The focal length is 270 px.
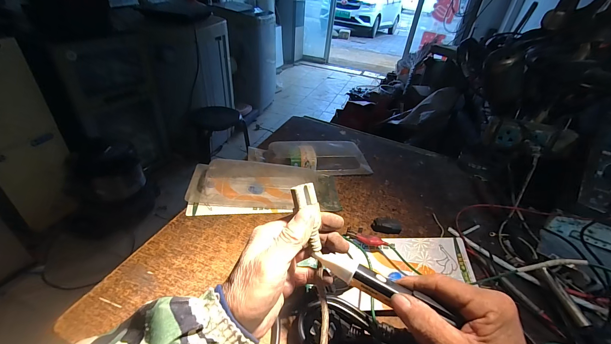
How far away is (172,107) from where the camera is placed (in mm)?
1689

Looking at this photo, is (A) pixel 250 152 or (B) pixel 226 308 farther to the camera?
(A) pixel 250 152

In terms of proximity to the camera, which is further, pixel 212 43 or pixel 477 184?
pixel 212 43

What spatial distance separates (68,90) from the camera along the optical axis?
48.60 inches

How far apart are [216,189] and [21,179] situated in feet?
4.165

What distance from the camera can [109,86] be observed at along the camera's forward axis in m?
1.452

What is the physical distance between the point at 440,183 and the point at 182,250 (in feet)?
1.620

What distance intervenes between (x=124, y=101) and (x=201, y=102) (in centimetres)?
41.6

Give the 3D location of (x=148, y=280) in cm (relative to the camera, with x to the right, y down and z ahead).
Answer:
(-18.8, 12.9, 32.5)

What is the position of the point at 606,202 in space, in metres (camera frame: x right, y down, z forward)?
(0.466, 0.047, 0.422)

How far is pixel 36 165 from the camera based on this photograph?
120.1 cm

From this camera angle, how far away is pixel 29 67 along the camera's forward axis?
1.124 meters

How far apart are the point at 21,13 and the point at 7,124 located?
0.510 m

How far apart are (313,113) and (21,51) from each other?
2077 mm

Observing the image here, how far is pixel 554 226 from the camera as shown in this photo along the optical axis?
0.473 m

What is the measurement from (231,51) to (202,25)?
1.423ft

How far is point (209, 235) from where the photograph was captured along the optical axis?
38.8 centimetres

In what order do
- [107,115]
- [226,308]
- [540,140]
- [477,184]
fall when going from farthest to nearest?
[107,115], [477,184], [540,140], [226,308]

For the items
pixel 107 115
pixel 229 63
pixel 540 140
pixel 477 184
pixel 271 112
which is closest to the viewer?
pixel 540 140

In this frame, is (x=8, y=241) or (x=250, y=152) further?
(x=8, y=241)

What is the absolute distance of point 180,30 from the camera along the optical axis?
150.1cm

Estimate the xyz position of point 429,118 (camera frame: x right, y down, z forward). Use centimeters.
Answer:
(69.4, -30.0, 151.9)

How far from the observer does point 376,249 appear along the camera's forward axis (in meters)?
0.361
